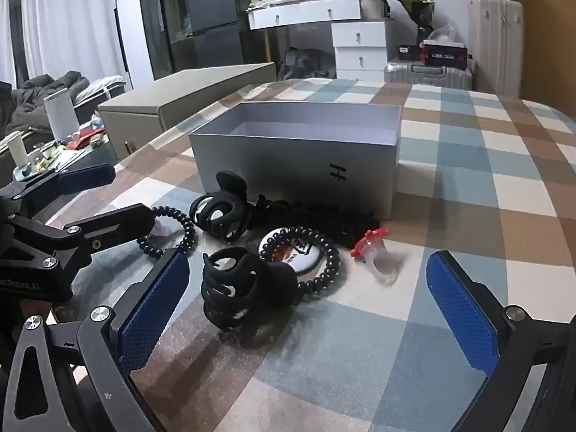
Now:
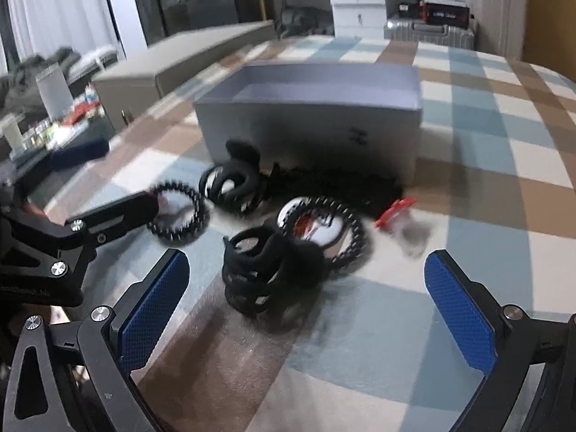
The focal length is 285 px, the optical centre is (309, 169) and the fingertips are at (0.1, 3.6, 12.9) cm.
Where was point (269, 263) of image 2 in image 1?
[243, 278]
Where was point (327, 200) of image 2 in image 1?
[306, 230]
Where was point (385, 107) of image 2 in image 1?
[364, 143]
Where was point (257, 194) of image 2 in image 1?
[243, 223]
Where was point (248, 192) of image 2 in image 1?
[234, 219]
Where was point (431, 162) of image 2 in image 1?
[410, 198]
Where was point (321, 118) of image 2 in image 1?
[304, 154]
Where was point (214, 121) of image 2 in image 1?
[207, 153]
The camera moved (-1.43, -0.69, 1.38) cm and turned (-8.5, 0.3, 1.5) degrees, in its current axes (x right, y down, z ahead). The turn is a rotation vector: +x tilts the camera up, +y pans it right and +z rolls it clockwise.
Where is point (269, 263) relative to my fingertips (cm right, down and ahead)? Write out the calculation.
Match in image 1: (243, 278)
Lens distortion: too large to triangulate
Depth by eye ≈ 12.0 cm
Right of the camera ≈ -1.8 cm
Down from the camera ≈ 4.1 cm
From the fingertips = (right, down, depth) − fingertips = (-1.8, 4.1, 12.0) − (0.1, 3.6, 12.9) = (-1.9, 0.5, -0.9) cm
Between the fingers? yes
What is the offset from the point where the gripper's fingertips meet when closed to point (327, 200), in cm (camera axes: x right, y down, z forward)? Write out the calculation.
Match in image 1: (306, 230)
Lens distortion: small
Without the rotation = (306, 230) rotated by (8.5, -0.3, -1.5) degrees = (306, 187)
Disparity in x = 306 − 327 = -21 px
Pixels from centre = 306 − 309 = -3 px
Depth = (focal length × move right − pixels from centre × move ahead) ÷ disparity = (285 × (-1.43) − (-3) × 1.38) ÷ (-21) = (-407.55 − (-4.14)) ÷ (-21) = -403.41 ÷ (-21) = 19.2 cm
Right of the camera = (x − centre x) × depth ÷ focal length = (327 − 309) × 19.2 ÷ 285 = 1.2 cm
Down from the camera = (y − centre y) × depth ÷ focal length = (200 − 169) × 19.2 ÷ 285 = 2.1 cm
From the fingertips = (right, down, depth) − fingertips = (1.2, 2.1, 19.2) − (0.1, 3.6, 12.9) = (1.1, -1.5, 6.3) cm
Between the fingers? no
